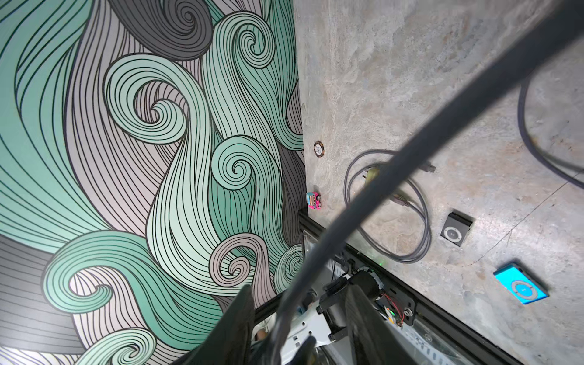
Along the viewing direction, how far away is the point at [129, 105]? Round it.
40cm
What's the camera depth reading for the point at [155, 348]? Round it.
53cm
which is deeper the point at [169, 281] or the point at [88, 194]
the point at [169, 281]
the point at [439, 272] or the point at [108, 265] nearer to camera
the point at [439, 272]
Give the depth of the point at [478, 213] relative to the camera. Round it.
28cm
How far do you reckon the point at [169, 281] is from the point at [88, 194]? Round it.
25cm
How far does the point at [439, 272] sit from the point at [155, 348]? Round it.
69cm
